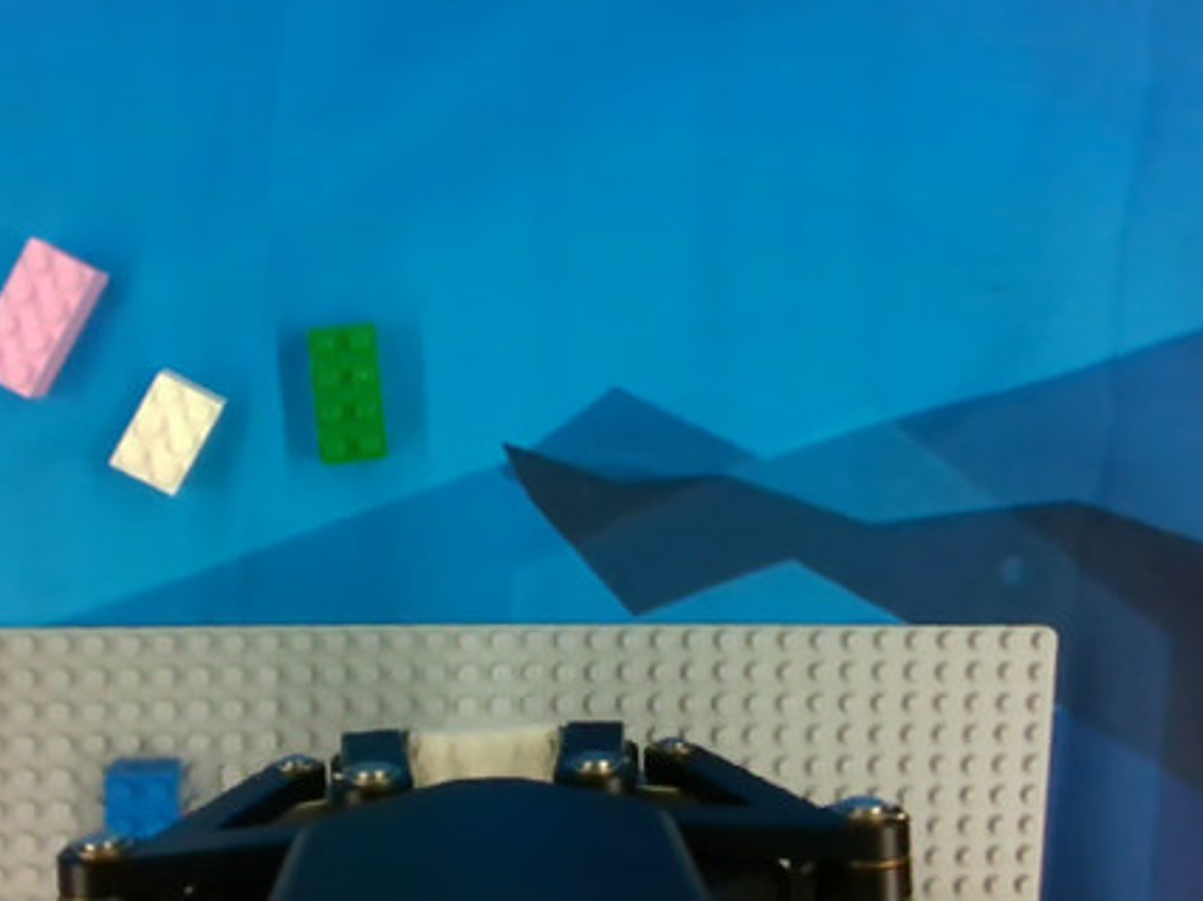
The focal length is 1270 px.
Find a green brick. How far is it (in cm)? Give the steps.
Position in the image: (345, 345)
Edge pixels: (341, 329), (353, 461)
Span in pixels = √((353 − 341)² + (461 − 329)²) = 133 px
Actual span ≈ 3.1 cm
Distance from the camera = focal length × actual span / span in pixels = 1270 × 3.1 / 133 = 29.6 cm
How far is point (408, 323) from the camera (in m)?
0.302
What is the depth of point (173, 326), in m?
0.298
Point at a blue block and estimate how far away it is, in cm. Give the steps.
Position in the image: (142, 783)
Edge pixels: (105, 799), (179, 799)
Span in pixels = 179 − 105 = 74 px
Actual span ≈ 1.6 cm
Distance from the camera = focal length × actual span / span in pixels = 1270 × 1.6 / 74 = 27.5 cm
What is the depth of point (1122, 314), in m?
0.314
